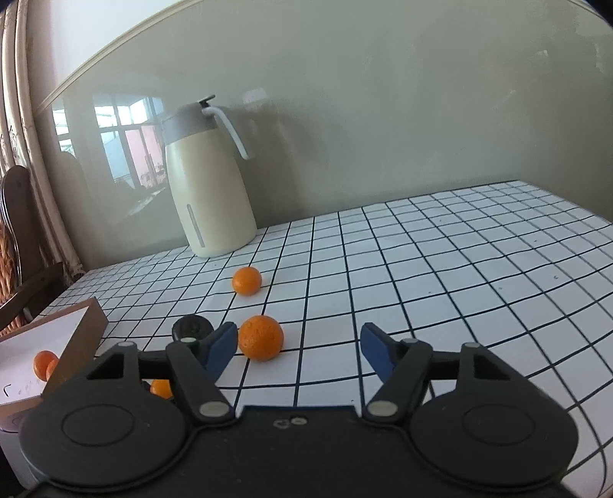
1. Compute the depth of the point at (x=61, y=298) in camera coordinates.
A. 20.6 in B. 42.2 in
A.
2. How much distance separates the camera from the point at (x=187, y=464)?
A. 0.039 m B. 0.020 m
A.
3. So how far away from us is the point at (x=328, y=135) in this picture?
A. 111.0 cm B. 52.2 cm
B.
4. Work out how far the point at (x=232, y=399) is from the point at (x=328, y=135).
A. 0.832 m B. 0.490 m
B.
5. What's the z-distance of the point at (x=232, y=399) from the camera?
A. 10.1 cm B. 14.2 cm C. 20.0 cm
C.
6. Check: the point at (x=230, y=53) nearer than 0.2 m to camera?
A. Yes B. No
B.
